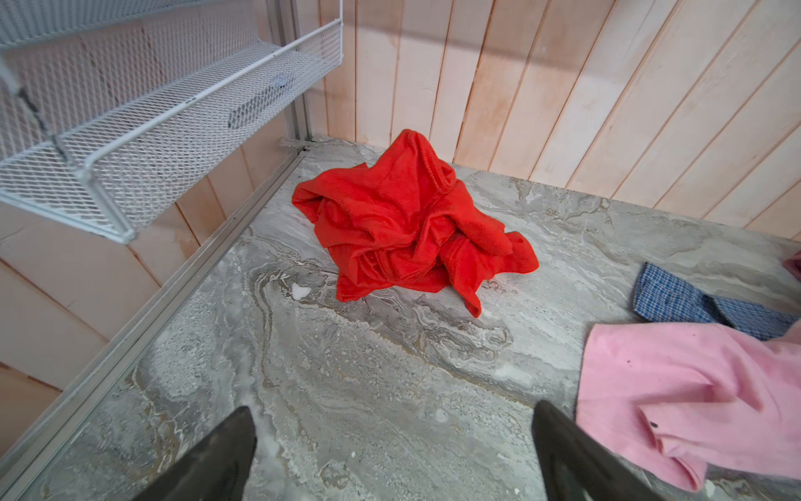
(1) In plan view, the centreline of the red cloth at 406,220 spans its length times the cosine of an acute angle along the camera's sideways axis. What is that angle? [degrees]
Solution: 17
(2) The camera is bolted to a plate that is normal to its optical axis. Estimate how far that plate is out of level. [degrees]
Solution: 43
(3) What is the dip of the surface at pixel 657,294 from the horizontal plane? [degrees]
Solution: 4
